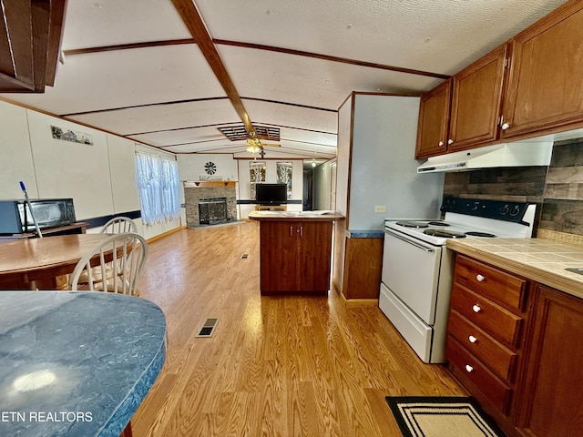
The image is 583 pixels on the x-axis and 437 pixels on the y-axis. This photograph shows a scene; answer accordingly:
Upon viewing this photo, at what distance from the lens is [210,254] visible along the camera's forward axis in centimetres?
444

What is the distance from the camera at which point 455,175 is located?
231 cm

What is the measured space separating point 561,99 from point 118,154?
566 cm

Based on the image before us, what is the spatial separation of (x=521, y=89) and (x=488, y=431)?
192 centimetres

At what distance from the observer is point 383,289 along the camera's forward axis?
2.43 m

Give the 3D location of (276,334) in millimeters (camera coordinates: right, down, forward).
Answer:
(-131, 1013, 2086)

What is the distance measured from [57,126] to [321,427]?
14.7 ft

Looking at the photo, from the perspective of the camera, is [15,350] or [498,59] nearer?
[15,350]

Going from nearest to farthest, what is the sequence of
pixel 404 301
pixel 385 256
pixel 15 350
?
pixel 15 350
pixel 404 301
pixel 385 256

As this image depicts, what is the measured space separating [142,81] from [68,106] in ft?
4.24

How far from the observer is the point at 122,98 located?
2773mm

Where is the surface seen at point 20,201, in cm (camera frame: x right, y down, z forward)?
(-259, -16, 229)

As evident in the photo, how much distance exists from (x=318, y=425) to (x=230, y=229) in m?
5.90

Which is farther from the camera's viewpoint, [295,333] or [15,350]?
[295,333]

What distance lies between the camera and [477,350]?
1.40 m

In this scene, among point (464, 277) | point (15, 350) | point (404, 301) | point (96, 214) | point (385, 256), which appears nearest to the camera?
point (15, 350)

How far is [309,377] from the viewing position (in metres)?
1.62

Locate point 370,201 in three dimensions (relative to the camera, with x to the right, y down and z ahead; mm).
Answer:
(816, -174, 2477)

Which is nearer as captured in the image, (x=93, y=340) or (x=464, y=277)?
(x=93, y=340)

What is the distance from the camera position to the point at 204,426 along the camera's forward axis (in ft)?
4.24

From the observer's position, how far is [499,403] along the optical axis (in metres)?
1.26

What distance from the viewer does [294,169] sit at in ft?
26.5

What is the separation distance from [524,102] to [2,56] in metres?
2.57
